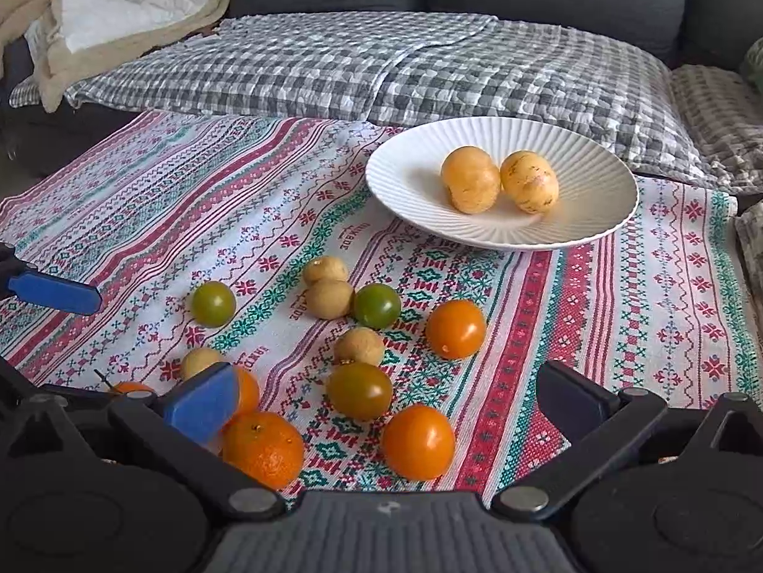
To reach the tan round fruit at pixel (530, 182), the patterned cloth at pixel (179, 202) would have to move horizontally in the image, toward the right.
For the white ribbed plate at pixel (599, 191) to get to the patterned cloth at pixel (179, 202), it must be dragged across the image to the left.
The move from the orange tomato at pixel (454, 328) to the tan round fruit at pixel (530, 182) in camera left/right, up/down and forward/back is 7 cm to the right, 9 cm up and 8 cm forward.
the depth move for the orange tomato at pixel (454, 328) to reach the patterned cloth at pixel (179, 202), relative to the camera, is farther
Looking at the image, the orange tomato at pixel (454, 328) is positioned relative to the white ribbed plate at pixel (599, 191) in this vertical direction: down.
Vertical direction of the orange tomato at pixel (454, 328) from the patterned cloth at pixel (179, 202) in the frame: down
